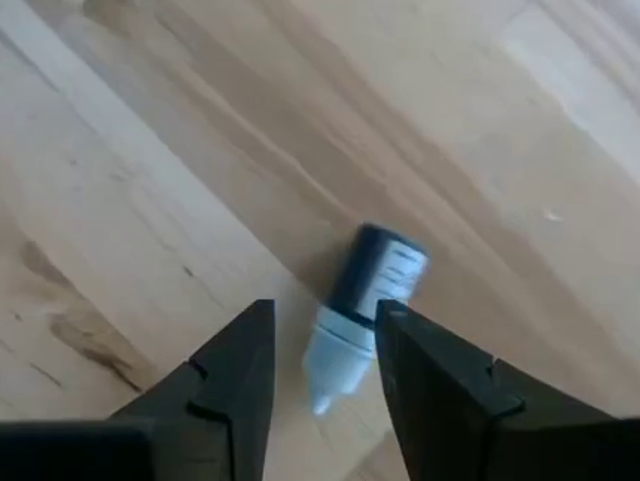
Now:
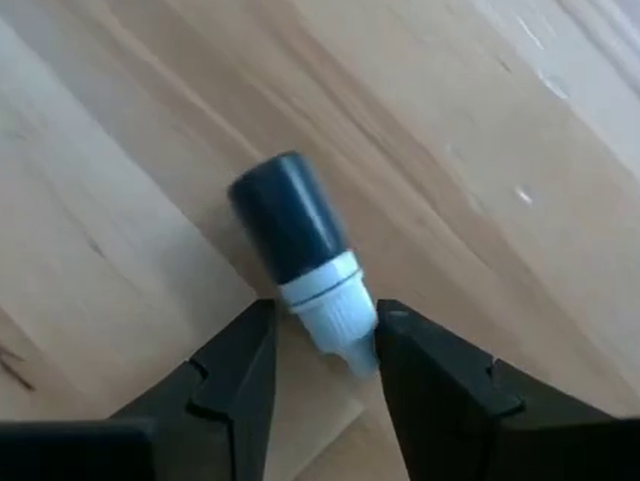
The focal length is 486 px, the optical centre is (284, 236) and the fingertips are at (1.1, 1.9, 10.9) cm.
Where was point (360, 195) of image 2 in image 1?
[411, 219]
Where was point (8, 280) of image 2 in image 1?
[116, 302]
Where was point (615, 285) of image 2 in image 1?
[632, 288]
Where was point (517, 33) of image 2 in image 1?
[539, 70]
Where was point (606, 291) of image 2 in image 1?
[624, 294]
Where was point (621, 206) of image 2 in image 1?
[636, 219]
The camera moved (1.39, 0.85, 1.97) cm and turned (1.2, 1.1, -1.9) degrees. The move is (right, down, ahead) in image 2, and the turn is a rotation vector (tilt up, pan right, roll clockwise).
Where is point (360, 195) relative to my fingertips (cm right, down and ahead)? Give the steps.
In image 1: (411, 219)
Lens distortion: small
Without the rotation = (411, 219) rotated by (-1.2, -1.1, 1.9) degrees = (401, 233)
Shift in x = 401 - 360 = 41 px
Pixels from centre = 401 - 284 = 117 px
Depth = (focal length · move right - pixels from centre · move ahead) / shift = (486 · 1.39 - 117 · 1.97) / 41 = (675.54 - 230.49) / 41 = 445.05 / 41 = 10.9 cm
Right of the camera = (x - centre x) · depth / focal length = (360 - 284) · 10.9 / 486 = 1.7 cm
Down from the camera = (y - centre y) · depth / focal length = (195 - 236) · 10.9 / 486 = -0.9 cm
Offset = (right, down, depth) - fingertips = (1.7, -0.9, 10.9) - (1.1, 1.9, 10.9) = (0.6, -2.8, 0.0) cm
Would the fingertips close on that exact spot? no
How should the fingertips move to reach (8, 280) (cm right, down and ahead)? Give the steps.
In image 1: (116, 302)
Lens distortion: small
Without the rotation = (116, 302) rotated by (-1.2, -1.1, 1.9) degrees = (103, 307)
Shift in x = 103 - 8 = 95 px
Pixels from centre = 103 - 284 = -181 px
Depth = (focal length · move right - pixels from centre · move ahead) / shift = (486 · 1.39 - (-181) · 1.97) / 95 = (675.54 - (-356.57)) / 95 = 1032.11 / 95 = 10.9 cm
Right of the camera = (x - centre x) · depth / focal length = (8 - 284) · 10.9 / 486 = -6.2 cm
Down from the camera = (y - centre y) · depth / focal length = (280 - 236) · 10.9 / 486 = 1.0 cm
Offset = (right, down, depth) - fingertips = (-6.2, 1.0, 10.9) - (1.1, 1.9, 10.9) = (-7.3, -0.9, 0.0) cm
Would the fingertips close on that exact spot? no
